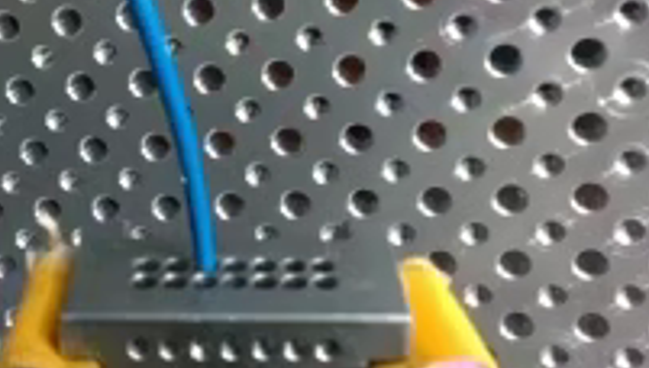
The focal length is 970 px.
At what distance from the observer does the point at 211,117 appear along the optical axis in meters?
0.28

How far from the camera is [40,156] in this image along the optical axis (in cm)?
29.7

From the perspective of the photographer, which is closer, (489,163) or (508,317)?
(489,163)

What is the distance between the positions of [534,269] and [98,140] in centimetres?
13.4

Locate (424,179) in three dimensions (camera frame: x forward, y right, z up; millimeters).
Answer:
(278, 28, 1)

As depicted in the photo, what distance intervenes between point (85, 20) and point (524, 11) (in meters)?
0.12

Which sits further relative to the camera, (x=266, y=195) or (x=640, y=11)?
(x=266, y=195)

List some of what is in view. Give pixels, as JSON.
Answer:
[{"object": "connector", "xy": [237, 305]}]

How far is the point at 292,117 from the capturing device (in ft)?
0.90

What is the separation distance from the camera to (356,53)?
0.27 m

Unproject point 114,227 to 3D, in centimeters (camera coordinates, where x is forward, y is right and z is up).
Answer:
(30.1, -6.6, -1.4)

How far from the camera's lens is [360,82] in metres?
0.27

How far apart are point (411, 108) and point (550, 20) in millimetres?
42

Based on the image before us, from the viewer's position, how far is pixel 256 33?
26.7 centimetres

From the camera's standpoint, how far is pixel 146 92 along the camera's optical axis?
0.28m

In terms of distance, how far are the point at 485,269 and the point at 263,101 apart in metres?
0.08

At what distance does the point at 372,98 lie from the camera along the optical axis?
0.886ft

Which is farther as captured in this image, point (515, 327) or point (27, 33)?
point (515, 327)
